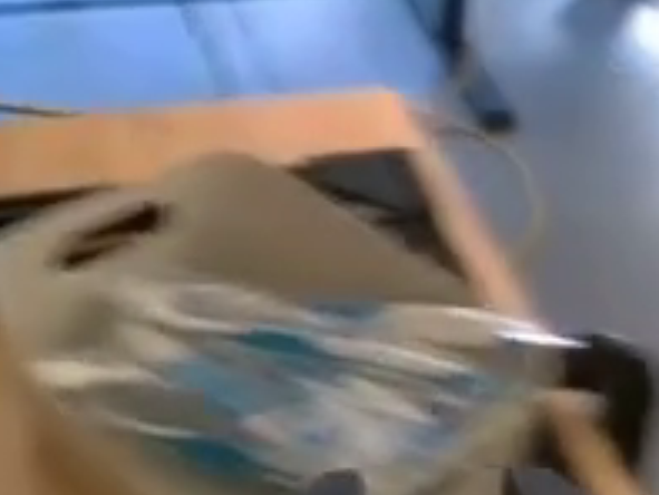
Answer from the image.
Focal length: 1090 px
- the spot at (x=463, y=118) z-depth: 243 cm
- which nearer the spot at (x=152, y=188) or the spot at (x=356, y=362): the spot at (x=356, y=362)
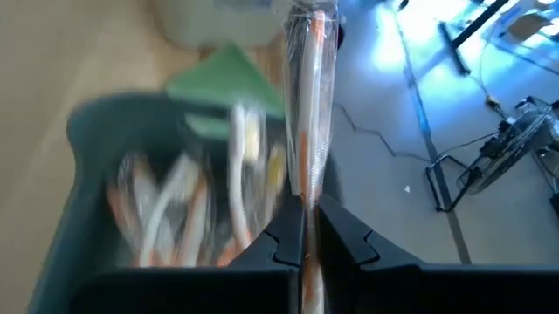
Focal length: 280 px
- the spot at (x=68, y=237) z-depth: 13 cm
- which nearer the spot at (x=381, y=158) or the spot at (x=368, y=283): the spot at (x=368, y=283)
